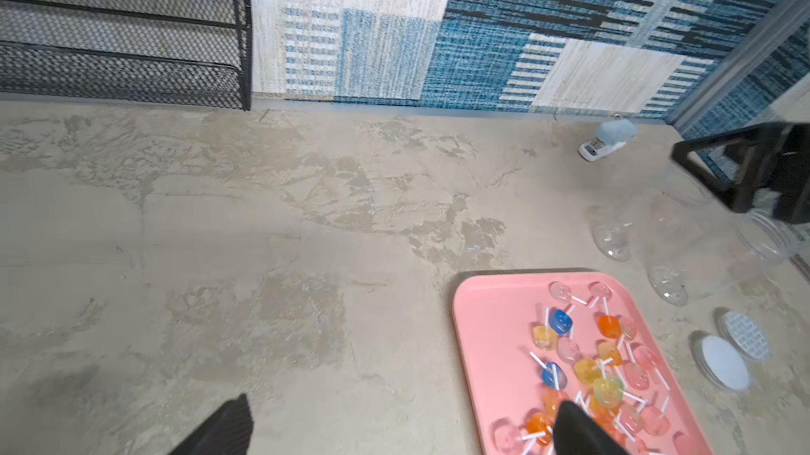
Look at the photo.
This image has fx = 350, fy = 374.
| TCP to the pink tray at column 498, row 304 along tool axis | 21.7 cm |
| the pink tray horizontal offset from tool tip | Right 9.8 cm |
